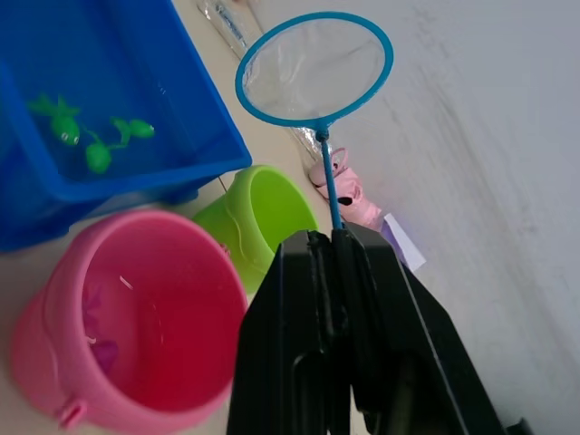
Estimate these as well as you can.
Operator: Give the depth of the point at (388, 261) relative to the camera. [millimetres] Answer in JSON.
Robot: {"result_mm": 68}
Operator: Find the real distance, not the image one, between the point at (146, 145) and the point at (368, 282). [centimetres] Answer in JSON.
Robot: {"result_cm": 31.0}
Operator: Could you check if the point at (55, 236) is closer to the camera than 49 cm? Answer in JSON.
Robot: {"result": true}
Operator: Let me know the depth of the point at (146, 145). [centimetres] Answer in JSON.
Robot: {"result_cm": 32.7}
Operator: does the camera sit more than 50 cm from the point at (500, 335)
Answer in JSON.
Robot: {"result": true}
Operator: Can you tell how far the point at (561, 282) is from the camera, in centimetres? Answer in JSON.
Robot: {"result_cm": 69.2}
